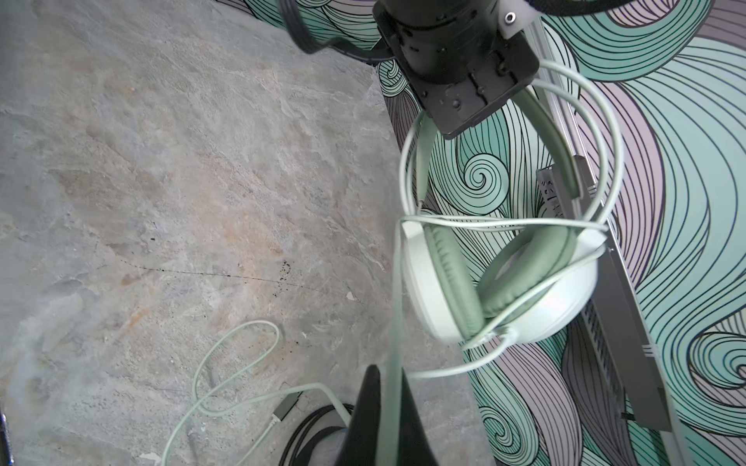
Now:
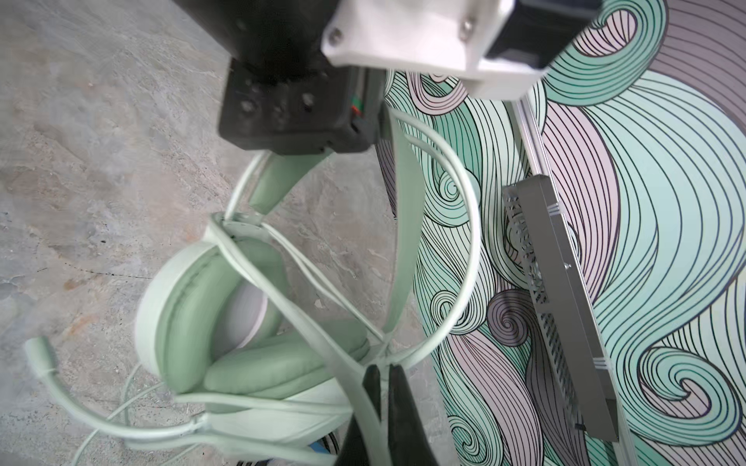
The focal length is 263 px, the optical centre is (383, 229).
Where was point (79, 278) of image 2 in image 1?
[134, 274]
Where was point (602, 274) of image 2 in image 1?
[645, 257]
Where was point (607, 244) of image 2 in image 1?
[650, 224]
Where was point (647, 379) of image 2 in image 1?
[699, 367]
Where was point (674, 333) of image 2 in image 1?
[729, 318]
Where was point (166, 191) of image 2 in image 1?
[205, 189]
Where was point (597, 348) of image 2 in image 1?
[643, 334]
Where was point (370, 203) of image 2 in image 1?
[394, 195]
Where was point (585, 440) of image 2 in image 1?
[628, 430]
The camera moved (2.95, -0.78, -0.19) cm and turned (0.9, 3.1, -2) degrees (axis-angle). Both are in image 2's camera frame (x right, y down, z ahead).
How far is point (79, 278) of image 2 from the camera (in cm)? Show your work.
In image 1: (134, 274)
Lens distortion: small
Corrected for the turn = (134, 274) rotated by (-0.9, -3.1, 2) degrees = (103, 271)
Disparity in x = 103 - 79 = 24 px
Pixels from centre = 103 - 383 = -280 px
Depth = (focal length · move right - pixels from centre · move ahead) / disparity = (263 · 2.95 - (-280) · (-0.19)) / 24 = (775.85 - 53.2) / 24 = 722.65 / 24 = 30.1 cm
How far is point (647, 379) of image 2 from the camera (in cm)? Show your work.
In image 1: (699, 367)
Lens distortion: small, but non-square pixels can throw off triangulation
Depth ≈ 47.6 cm
